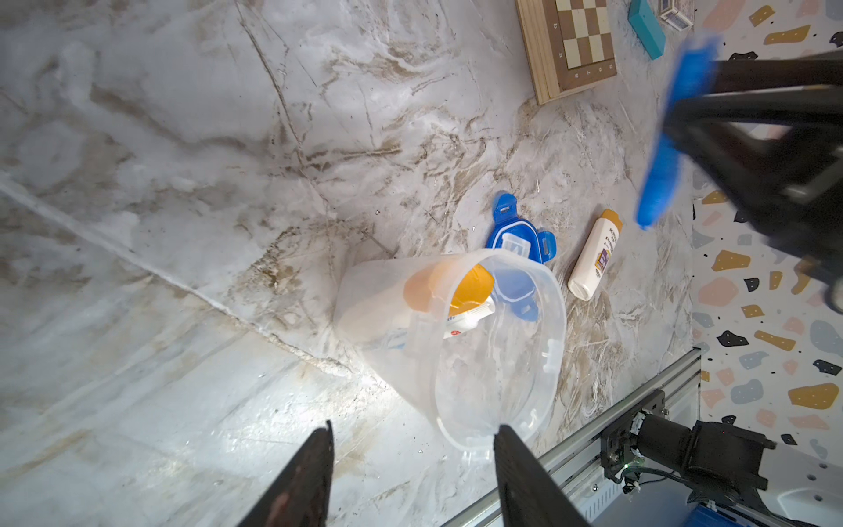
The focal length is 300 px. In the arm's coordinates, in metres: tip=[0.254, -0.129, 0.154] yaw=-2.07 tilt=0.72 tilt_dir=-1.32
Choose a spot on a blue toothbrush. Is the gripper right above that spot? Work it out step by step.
Blue toothbrush: pixel (661, 168)
Spot straight below the gripper: (311, 347)
Gap right in the picture ≈ 0.176 m
Gap up in the picture ≈ 0.111 m
Picture right, in the arm's axes = (cos(yaw), sin(yaw)) = (cos(-2.07), sin(-2.07)) = (-0.479, -0.878)
Picture up, in the arm's axes = (-sin(yaw), cos(yaw)) = (0.878, -0.479)
Move = gap right × picture right + gap up × picture up = 0.176 × (-0.479, -0.878) + 0.111 × (0.878, -0.479) = (0.013, -0.208) m
Goal = tip + move = (0.254, -0.129) + (0.013, -0.208) = (0.267, -0.337) m
Distance to move = √(0.013² + (-0.208)²) = 0.208 m
Lined up (within 0.02 m)? 0.208 ≥ 0.02, so no
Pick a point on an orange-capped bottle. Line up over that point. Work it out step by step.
Orange-capped bottle: pixel (596, 257)
Spot straight below the gripper: (311, 347)
Gap right in the picture ≈ 0.338 m
Gap up in the picture ≈ 0.068 m
Picture right, in the arm's axes = (cos(yaw), sin(yaw)) = (cos(-2.07), sin(-2.07)) = (-0.479, -0.878)
Picture up, in the arm's axes = (-sin(yaw), cos(yaw)) = (0.878, -0.479)
Move = gap right × picture right + gap up × picture up = 0.338 × (-0.479, -0.878) + 0.068 × (0.878, -0.479) = (-0.102, -0.329) m
Goal = tip + move = (0.254, -0.129) + (-0.102, -0.329) = (0.152, -0.458) m
Distance to move = √((-0.102)² + (-0.329)²) = 0.344 m
Lined up before moving (within 0.02 m)? 0.344 ≥ 0.02, so no
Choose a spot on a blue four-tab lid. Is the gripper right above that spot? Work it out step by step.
Blue four-tab lid: pixel (513, 229)
Spot straight below the gripper: (311, 347)
Gap right in the picture ≈ 0.205 m
Gap up in the picture ≈ 0.094 m
Picture right, in the arm's axes = (cos(yaw), sin(yaw)) = (cos(-2.07), sin(-2.07)) = (-0.479, -0.878)
Picture up, in the arm's axes = (-sin(yaw), cos(yaw)) = (0.878, -0.479)
Move = gap right × picture right + gap up × picture up = 0.205 × (-0.479, -0.878) + 0.094 × (0.878, -0.479) = (-0.016, -0.225) m
Goal = tip + move = (0.254, -0.129) + (-0.016, -0.225) = (0.238, -0.354) m
Distance to move = √((-0.016)² + (-0.225)²) = 0.226 m
Lined up (within 0.02 m)? 0.226 ≥ 0.02, so no
